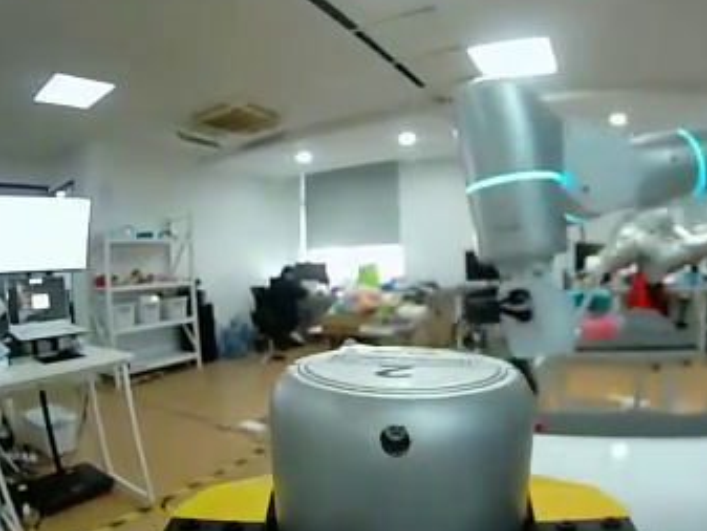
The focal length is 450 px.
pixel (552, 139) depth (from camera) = 0.41m
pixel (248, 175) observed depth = 6.00m
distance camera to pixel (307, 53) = 3.00m
